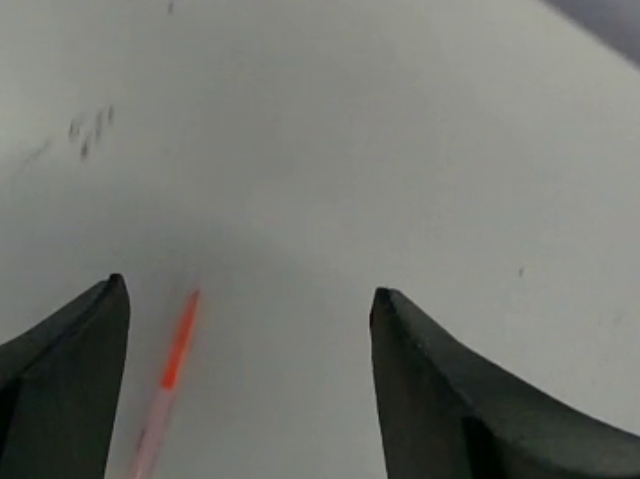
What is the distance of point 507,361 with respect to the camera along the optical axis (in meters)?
0.402

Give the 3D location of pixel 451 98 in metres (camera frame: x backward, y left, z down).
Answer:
(-0.375, -0.069, -0.075)

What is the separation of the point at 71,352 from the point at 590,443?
0.239 feet

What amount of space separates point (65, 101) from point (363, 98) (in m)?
0.143

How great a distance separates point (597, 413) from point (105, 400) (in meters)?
0.375

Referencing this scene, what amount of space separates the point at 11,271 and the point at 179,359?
0.083 metres

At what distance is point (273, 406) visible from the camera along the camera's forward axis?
1.120ft

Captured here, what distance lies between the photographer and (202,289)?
32.2 centimetres

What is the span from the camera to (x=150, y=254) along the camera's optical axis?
12.21 inches

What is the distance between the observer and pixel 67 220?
294 millimetres

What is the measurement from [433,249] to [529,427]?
296mm

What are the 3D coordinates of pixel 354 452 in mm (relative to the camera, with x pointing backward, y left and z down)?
(-363, -17, 108)

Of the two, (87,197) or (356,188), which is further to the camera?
(356,188)

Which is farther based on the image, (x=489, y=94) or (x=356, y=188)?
(x=489, y=94)

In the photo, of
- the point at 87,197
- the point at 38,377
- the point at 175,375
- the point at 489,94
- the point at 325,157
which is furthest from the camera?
the point at 489,94

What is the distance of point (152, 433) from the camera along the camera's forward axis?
1.037 feet

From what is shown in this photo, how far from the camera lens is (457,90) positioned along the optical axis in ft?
1.235

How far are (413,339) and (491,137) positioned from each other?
0.960 feet

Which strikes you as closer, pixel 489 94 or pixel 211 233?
pixel 211 233

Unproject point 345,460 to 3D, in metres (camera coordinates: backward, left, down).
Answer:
(-0.361, -0.012, 0.111)

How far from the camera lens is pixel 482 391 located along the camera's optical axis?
94mm

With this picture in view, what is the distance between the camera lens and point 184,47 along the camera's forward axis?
311mm

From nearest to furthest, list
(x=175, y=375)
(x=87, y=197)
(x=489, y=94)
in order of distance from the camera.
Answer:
(x=87, y=197)
(x=175, y=375)
(x=489, y=94)
